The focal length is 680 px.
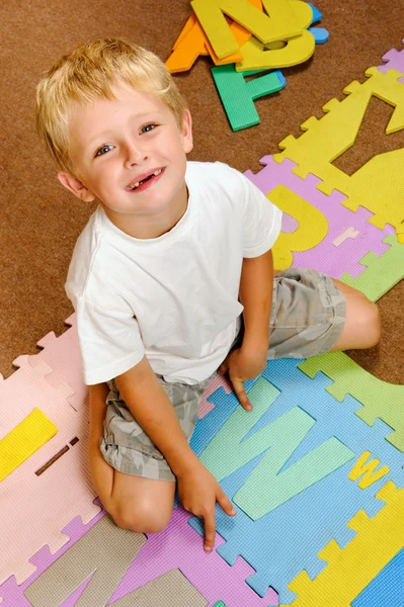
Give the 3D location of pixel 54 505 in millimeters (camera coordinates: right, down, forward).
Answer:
(-241, 329, 1105)

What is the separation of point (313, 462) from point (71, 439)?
0.41 metres

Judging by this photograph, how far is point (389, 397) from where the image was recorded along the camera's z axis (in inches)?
45.9

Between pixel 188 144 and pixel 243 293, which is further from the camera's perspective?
pixel 243 293

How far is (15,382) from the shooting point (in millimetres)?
1220

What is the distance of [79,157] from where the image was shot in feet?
2.64

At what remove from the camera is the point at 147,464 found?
1037mm

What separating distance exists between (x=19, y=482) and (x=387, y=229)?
83 centimetres

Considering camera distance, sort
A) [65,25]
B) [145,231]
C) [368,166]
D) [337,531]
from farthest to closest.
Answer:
[65,25] → [368,166] → [337,531] → [145,231]

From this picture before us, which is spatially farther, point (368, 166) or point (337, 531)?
point (368, 166)

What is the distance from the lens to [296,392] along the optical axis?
1180 millimetres

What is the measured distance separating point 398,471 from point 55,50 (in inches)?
49.2

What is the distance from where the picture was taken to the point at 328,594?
1009 millimetres

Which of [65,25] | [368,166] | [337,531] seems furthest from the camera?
[65,25]

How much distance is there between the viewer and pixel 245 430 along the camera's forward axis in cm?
115

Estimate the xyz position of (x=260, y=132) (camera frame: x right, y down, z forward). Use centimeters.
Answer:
(13, -38, 151)

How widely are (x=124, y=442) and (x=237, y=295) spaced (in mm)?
287

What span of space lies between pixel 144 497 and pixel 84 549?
14cm

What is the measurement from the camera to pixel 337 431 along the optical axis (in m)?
1.14

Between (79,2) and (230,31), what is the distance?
0.43 m

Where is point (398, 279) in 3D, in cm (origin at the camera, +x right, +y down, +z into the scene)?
(37, -4, 128)

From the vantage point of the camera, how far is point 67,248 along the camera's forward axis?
1.38 meters

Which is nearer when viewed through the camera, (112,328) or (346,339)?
(112,328)
